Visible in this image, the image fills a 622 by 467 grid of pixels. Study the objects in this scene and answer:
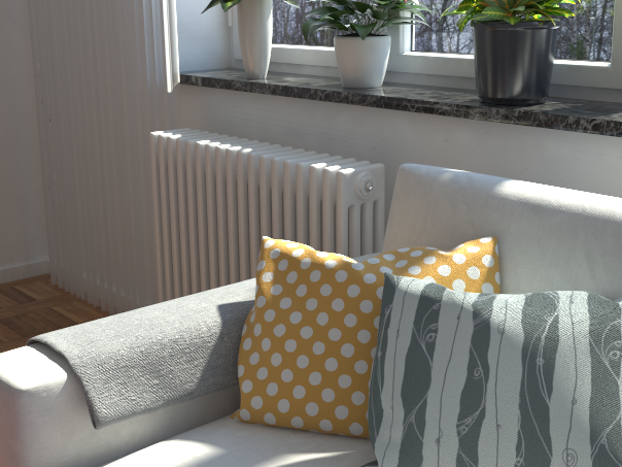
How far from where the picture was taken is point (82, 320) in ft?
11.3

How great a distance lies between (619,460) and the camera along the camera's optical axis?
123 cm

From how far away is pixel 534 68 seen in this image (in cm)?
199

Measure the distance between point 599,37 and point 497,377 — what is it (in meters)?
1.09

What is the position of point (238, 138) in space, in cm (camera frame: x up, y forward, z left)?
(27, 264, 21)

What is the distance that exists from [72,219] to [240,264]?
131cm

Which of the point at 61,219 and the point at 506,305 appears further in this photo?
the point at 61,219

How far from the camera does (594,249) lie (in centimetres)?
148

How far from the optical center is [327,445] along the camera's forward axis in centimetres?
150

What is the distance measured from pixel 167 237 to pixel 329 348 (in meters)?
1.33

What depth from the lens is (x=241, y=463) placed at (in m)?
1.46

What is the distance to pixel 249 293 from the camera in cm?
178

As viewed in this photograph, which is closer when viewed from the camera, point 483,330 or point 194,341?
point 483,330

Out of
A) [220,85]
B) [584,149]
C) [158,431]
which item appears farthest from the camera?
[220,85]

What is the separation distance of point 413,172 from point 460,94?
0.50m

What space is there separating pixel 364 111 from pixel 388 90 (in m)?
0.09

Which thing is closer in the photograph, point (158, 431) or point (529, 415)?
point (529, 415)

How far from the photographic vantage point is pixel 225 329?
65.2 inches

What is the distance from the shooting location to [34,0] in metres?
3.48

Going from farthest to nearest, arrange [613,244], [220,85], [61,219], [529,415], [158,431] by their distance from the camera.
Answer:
[61,219]
[220,85]
[158,431]
[613,244]
[529,415]

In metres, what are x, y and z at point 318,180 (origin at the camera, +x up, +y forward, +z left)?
(0.13, 2.21, -0.02)

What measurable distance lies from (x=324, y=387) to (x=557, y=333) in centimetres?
41

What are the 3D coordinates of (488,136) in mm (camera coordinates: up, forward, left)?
(218, 2052, -400)
